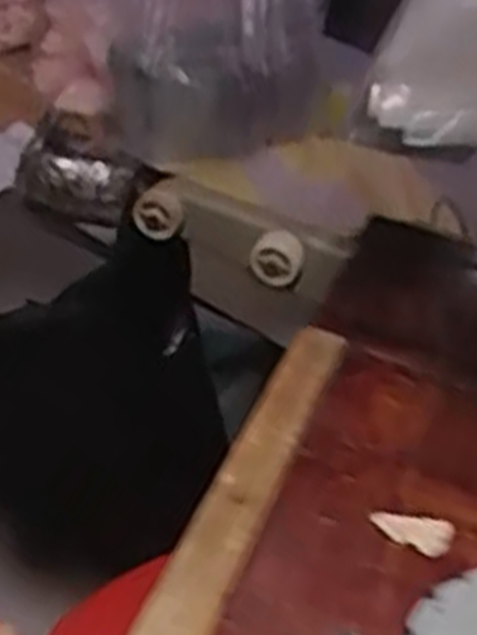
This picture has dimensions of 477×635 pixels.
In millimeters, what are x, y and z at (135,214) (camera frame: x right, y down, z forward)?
(-87, -87, 920)

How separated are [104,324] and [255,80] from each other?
0.354m

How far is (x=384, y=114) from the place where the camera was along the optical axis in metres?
0.653

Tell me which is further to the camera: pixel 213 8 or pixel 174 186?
pixel 213 8

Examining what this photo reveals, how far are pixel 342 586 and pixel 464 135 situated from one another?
270 millimetres

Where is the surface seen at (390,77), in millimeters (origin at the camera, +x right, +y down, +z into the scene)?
(89, -141, 653)

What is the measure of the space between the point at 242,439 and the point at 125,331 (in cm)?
39.5

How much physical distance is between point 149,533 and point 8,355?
242 mm

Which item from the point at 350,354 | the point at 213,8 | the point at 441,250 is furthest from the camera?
the point at 213,8

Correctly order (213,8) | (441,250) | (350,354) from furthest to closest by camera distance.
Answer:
(213,8) > (441,250) > (350,354)

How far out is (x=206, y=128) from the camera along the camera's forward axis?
1239mm

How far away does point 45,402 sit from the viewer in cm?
110.5

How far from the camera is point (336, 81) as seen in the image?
50.52 inches

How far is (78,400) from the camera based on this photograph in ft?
3.524

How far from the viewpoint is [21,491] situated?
1145 millimetres

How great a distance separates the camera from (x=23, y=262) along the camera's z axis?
1678 mm

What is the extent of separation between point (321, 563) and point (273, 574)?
0.095 feet

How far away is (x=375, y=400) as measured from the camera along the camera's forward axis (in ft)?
2.374

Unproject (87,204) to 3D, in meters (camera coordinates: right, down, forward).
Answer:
(-0.130, -0.098, 0.933)

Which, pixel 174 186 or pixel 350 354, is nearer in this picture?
pixel 350 354

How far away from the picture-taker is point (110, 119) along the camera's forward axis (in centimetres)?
126.8

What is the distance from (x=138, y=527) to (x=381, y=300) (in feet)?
1.226
